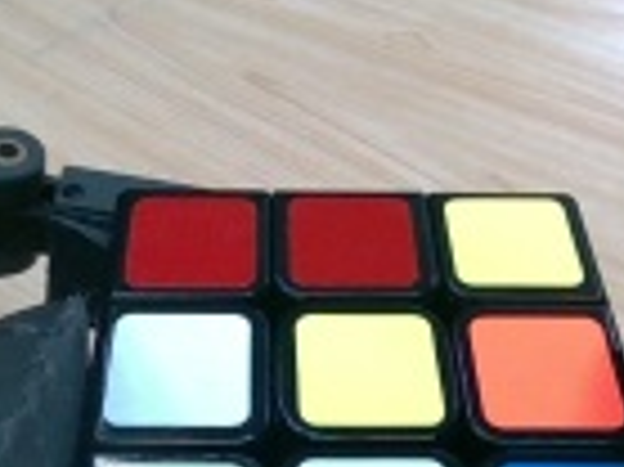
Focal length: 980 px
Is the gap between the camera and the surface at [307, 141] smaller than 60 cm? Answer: Yes
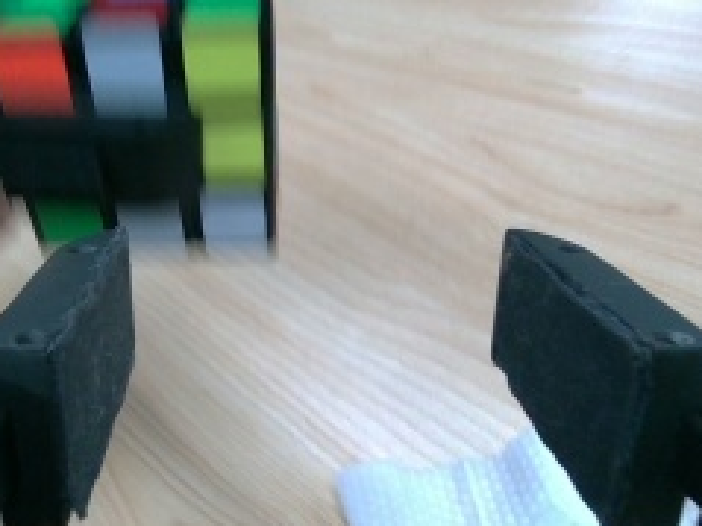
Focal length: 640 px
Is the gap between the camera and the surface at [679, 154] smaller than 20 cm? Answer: No
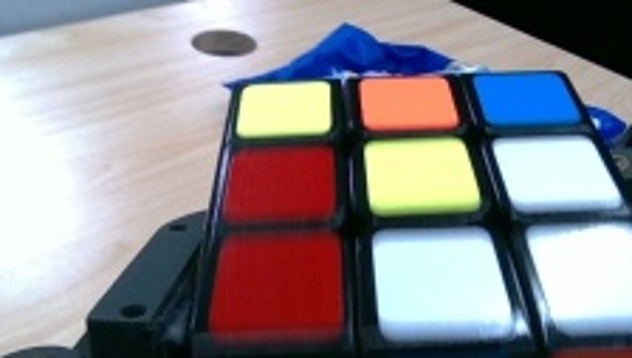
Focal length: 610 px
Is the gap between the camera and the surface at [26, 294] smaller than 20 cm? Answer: No
